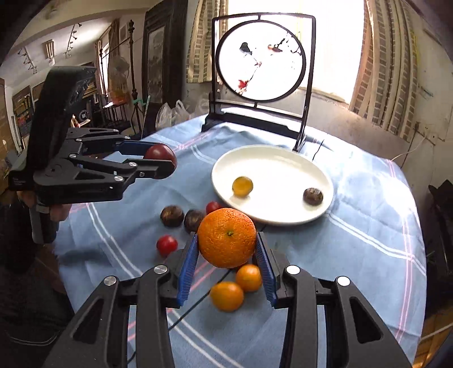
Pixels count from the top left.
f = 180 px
If you tore the picture into two strips with a vertical tear separating the small yellow-orange round fruit seen at 242,186 from the small dark brown round fruit seen at 313,196, which strip would the small dark brown round fruit seen at 313,196 be on, the left or right strip?
a: right b: left
Answer:
a
A crop window is centered on the small yellow-orange round fruit seen at 242,186. To re-center it on the small dark brown round fruit seen at 313,196, which way should it slide, left or right?
a: left b: right
Answer:
b
